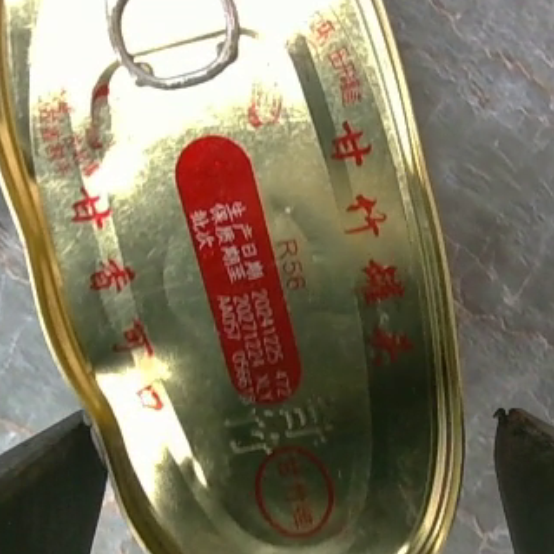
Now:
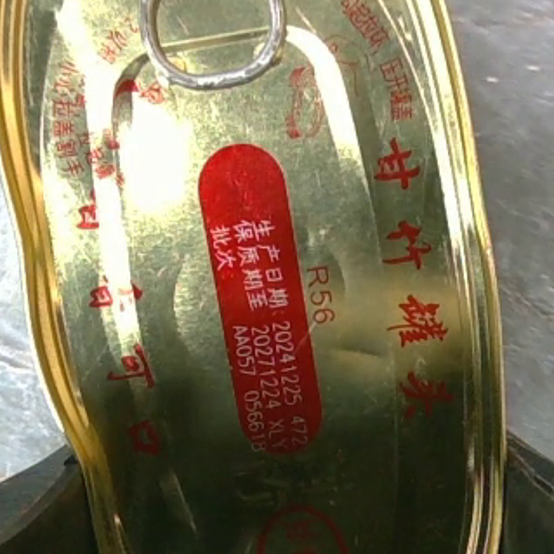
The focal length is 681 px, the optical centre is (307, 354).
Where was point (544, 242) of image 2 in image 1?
out of view
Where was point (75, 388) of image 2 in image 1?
moved
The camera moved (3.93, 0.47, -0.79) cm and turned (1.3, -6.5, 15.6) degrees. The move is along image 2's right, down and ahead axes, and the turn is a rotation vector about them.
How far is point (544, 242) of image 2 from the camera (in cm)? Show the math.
In image 1: out of view, so can't triangulate
Depth ≈ 16.6 cm
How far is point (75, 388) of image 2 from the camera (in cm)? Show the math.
In image 1: it moved, so can't triangulate
Depth ≈ 11.0 cm
